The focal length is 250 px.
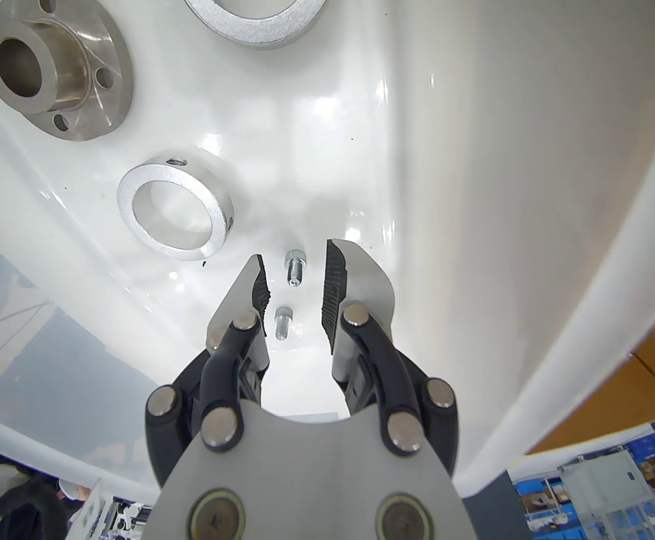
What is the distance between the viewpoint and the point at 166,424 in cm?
6.2

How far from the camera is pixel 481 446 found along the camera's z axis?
8.7cm

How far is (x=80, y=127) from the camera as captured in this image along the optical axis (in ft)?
0.313

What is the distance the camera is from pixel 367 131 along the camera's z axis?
0.102m

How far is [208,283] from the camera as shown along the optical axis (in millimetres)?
160

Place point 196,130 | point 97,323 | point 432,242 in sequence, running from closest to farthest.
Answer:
point 196,130 → point 432,242 → point 97,323

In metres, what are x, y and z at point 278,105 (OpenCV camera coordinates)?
(-0.014, -0.063, 0.097)

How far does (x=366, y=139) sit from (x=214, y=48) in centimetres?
6.6

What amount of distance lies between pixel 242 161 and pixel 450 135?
0.303 feet

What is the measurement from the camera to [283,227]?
133 millimetres

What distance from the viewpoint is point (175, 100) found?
3.79 inches

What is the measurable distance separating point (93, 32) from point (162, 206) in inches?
2.81

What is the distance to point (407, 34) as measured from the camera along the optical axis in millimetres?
81

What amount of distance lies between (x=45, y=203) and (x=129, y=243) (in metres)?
0.046

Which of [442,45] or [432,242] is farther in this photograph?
[432,242]

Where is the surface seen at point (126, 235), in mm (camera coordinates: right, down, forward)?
(-106, -15, 138)

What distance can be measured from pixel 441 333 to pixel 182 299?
0.197 m

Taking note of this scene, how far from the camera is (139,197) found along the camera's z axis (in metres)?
0.113

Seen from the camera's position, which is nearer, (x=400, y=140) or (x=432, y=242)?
(x=400, y=140)

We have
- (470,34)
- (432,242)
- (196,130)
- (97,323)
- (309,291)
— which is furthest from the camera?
(97,323)

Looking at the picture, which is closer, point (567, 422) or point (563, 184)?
point (563, 184)

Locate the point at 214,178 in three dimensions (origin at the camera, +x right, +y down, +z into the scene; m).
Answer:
(-0.045, -0.038, 0.112)

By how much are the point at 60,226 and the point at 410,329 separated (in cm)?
23.8
